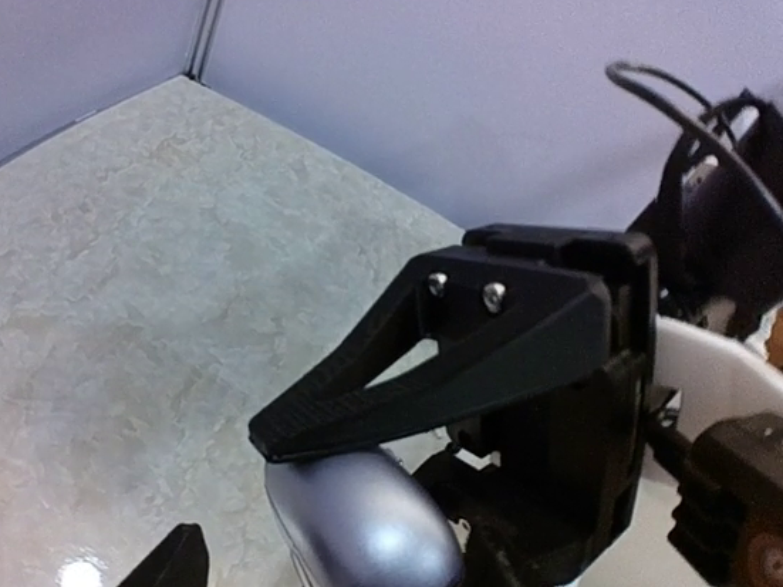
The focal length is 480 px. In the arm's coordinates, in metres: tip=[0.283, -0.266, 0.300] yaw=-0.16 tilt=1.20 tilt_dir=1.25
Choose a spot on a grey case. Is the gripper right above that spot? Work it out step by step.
Grey case: at (365, 536)
Spot straight below the gripper: (334, 552)
Error right in the image ≈ 0.001 m
Error up in the image ≈ 0.000 m
Image right, in the arm's axes = (cos(yaw), sin(yaw)) = (cos(-0.16), sin(-0.16)) = (0.987, -0.159)
Image up, in the arm's axes = (-sin(yaw), cos(yaw)) = (0.159, 0.987)
Move = error right × image right + error up × image up = 0.001 × (0.987, -0.159) + 0.000 × (0.159, 0.987) = (0.001, 0.000) m
Goal = tip + move = (0.283, -0.266) + (0.001, 0.000) = (0.284, -0.266) m
Distance to move = √(0.001² + 0.000²) = 0.001 m
Lined up (within 0.02 m)? 0.001 < 0.02, so yes
